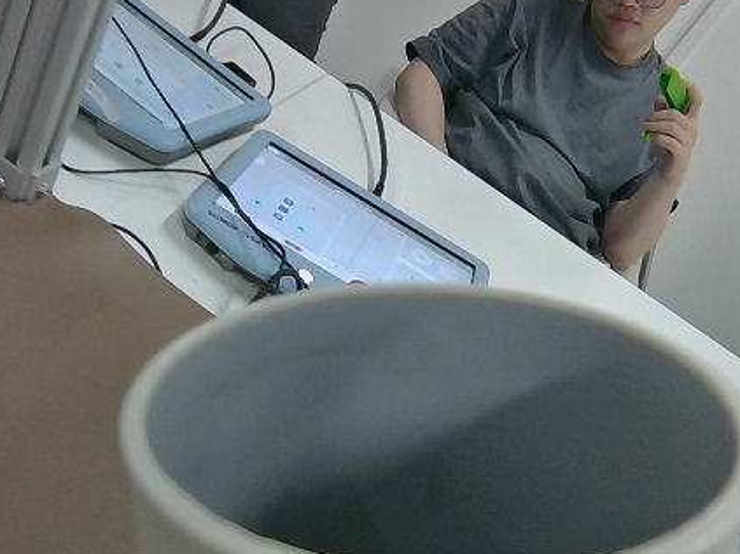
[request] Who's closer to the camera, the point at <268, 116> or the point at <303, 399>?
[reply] The point at <303, 399>.
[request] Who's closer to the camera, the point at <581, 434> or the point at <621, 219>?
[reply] The point at <581, 434>.
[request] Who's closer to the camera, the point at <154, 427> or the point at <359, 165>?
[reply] The point at <154, 427>.
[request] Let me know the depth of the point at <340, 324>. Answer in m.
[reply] 0.144 m.
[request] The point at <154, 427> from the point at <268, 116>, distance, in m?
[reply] 0.826 m.
